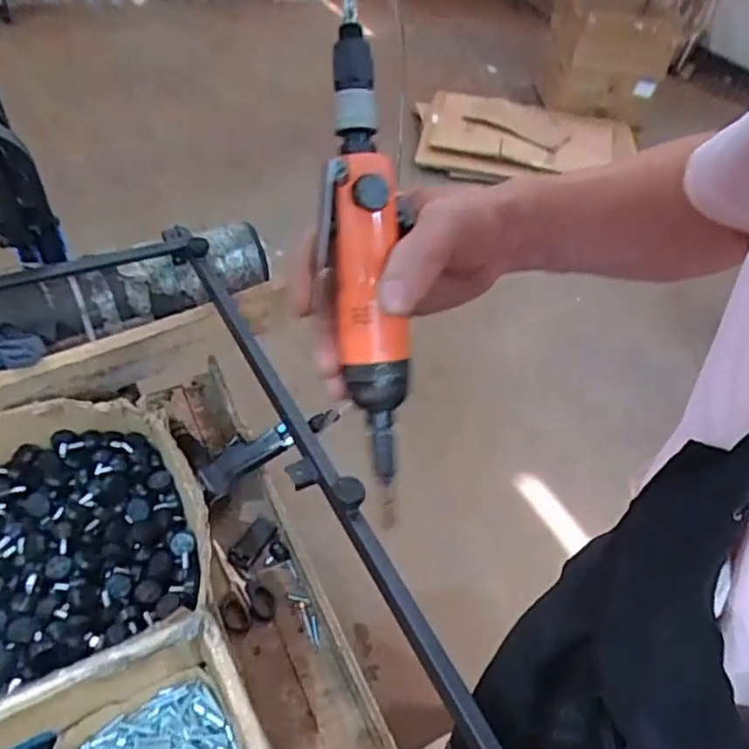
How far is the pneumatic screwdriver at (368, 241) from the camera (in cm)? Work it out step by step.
Opposite edges: (346, 17), (387, 526)
Real span across the view ≈ 28.6 cm
Span in the image = √((387 - 346)² + (526 - 17)²) = 511 px
Focal length ≈ 630 px
Depth = focal length · real span / span in the image = 630 · 28.6 / 511 = 35.3 cm
